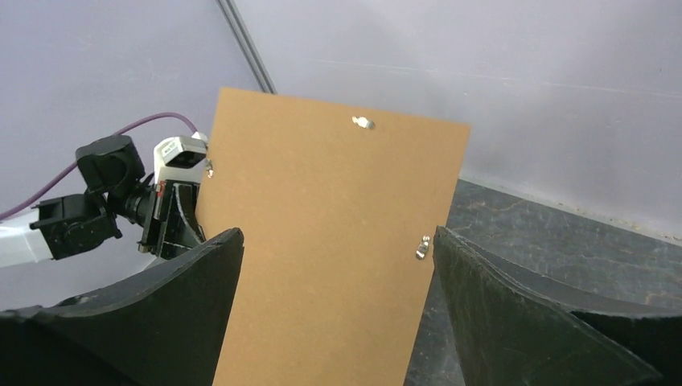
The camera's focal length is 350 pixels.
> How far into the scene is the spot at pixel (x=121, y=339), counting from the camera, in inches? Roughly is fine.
3
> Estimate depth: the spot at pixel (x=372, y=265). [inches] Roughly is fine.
14
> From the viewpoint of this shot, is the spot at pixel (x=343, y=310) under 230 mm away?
Nope
